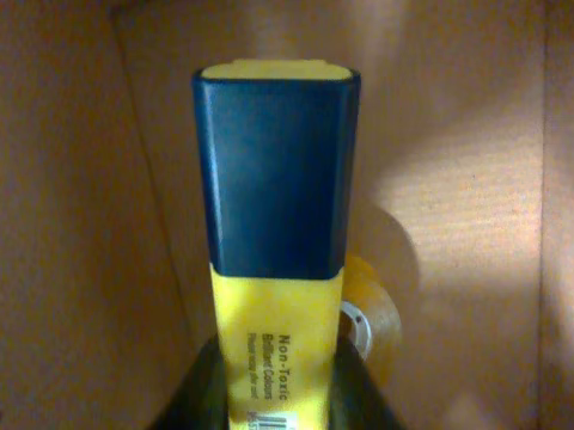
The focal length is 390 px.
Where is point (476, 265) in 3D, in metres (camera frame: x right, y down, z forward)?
(0.068, 0.018, 0.140)

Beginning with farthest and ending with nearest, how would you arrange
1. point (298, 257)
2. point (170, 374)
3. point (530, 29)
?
point (170, 374) > point (530, 29) > point (298, 257)

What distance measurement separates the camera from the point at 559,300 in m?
0.131

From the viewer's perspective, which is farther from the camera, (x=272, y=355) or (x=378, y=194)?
(x=378, y=194)

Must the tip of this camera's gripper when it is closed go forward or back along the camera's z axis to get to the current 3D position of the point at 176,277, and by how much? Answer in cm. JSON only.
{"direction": "forward", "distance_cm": 5.1}

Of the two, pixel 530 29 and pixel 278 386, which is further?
pixel 530 29

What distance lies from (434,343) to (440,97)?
91 mm

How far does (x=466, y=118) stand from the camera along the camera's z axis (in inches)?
5.00

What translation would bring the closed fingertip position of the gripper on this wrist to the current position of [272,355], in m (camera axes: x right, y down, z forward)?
(-0.001, -0.006, -0.017)

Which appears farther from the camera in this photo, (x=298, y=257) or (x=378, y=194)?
(x=378, y=194)

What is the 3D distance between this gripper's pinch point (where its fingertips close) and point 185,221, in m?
0.065

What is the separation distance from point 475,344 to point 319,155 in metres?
0.125

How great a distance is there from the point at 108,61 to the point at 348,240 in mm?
99

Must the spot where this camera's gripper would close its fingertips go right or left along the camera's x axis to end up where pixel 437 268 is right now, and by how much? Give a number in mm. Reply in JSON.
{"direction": "right", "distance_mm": 56}

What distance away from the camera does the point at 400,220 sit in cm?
13.7

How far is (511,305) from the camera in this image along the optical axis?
14.3cm

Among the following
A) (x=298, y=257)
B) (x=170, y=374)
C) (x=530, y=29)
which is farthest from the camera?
(x=170, y=374)

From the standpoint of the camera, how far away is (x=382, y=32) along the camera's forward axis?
0.121 m

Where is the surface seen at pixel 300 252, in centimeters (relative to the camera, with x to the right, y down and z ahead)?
(0.2, 0.7, 6.8)

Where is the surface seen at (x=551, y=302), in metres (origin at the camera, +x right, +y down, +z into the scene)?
(0.093, 0.031, 0.136)

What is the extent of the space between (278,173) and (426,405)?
139 mm

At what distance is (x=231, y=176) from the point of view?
62 mm

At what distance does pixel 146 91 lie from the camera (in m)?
0.129

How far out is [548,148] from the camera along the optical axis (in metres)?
0.126

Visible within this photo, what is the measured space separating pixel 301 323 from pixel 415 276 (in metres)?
0.080

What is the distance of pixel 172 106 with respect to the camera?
130 millimetres

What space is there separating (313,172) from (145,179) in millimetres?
91
